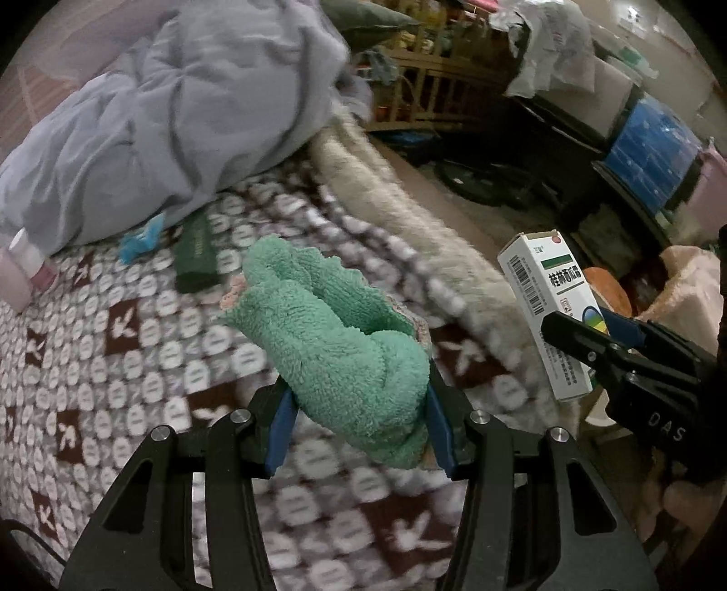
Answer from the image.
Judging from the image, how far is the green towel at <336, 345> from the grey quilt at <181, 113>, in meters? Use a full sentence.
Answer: Between the green towel at <336, 345> and the grey quilt at <181, 113>, the distance is 0.275 meters.
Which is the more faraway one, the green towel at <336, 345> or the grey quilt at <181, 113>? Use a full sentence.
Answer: Between the green towel at <336, 345> and the grey quilt at <181, 113>, the object deeper in the scene is the grey quilt.
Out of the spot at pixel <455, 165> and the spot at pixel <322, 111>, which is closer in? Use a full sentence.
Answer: Between the spot at pixel <455, 165> and the spot at pixel <322, 111>, the lens is nearest to the spot at pixel <322, 111>.
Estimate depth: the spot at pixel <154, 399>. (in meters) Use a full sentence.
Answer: The z-distance from the camera to the spot at pixel <154, 399> is 0.174 meters.
